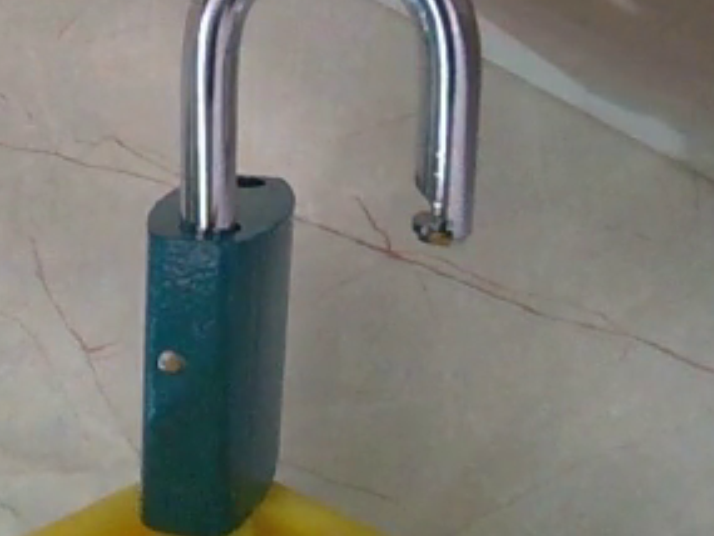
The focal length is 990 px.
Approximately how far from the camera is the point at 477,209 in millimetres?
121

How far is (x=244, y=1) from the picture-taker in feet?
0.226

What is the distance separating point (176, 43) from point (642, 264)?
0.062 m

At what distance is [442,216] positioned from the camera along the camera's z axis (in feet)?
0.240

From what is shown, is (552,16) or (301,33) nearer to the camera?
(552,16)

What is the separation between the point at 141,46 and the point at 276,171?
0.024 m

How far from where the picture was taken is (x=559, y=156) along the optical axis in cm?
12.0

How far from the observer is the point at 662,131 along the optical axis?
108 mm

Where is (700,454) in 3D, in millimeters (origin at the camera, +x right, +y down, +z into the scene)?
(37, 20, 119)

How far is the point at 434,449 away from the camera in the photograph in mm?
121

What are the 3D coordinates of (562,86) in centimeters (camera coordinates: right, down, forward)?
(2.2, -2.0, 11.3)

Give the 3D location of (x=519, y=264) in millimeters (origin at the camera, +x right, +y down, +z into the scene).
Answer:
(19, -1, 120)

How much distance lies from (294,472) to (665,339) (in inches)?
1.77

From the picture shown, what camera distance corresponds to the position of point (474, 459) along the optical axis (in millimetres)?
121

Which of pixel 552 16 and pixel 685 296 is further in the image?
pixel 685 296

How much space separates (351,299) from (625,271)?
31 mm

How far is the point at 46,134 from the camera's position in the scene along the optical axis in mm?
123

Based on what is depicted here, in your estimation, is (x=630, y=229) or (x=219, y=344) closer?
(x=219, y=344)

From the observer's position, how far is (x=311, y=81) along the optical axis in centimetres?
12.2
